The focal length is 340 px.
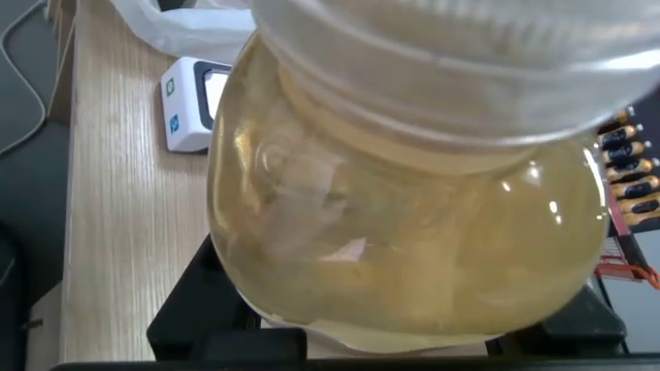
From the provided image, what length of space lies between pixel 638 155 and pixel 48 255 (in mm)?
2191

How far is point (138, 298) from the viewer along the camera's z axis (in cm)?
31.4

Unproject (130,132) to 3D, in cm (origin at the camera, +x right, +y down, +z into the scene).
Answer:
(-21.0, -5.5, 35.5)

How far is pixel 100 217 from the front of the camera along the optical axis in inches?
12.29

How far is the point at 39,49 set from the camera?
949mm

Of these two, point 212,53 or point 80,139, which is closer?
point 80,139

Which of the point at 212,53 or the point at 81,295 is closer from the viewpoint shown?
the point at 81,295

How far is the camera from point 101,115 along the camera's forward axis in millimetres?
339

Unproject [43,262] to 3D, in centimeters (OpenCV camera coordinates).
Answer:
(-68.9, 18.9, 80.6)

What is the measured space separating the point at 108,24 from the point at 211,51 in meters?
0.111

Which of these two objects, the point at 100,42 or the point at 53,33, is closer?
the point at 100,42

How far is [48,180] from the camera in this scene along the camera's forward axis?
866 mm

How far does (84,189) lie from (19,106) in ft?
2.740

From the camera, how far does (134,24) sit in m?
0.375

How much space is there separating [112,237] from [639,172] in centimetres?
197.0

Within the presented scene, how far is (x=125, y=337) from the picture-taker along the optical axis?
0.978 feet

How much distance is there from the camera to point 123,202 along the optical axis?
32.9cm
